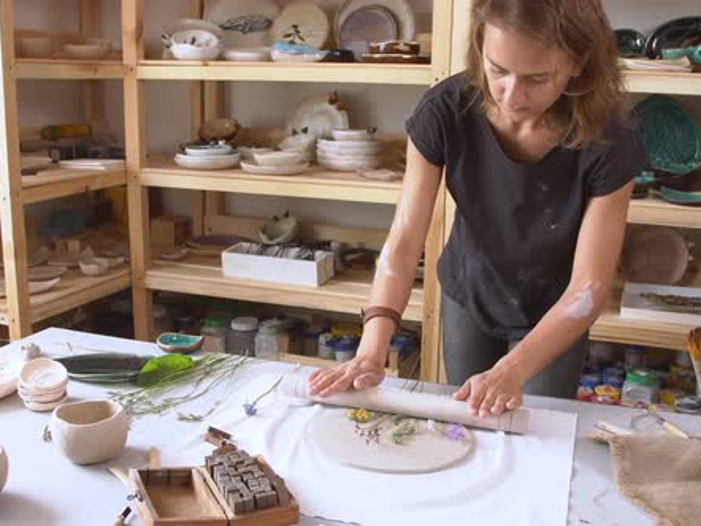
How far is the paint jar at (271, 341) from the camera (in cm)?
289.3
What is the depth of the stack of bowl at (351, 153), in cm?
270.5
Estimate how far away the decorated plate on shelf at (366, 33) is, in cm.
277.8
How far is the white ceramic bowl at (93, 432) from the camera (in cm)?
112.3
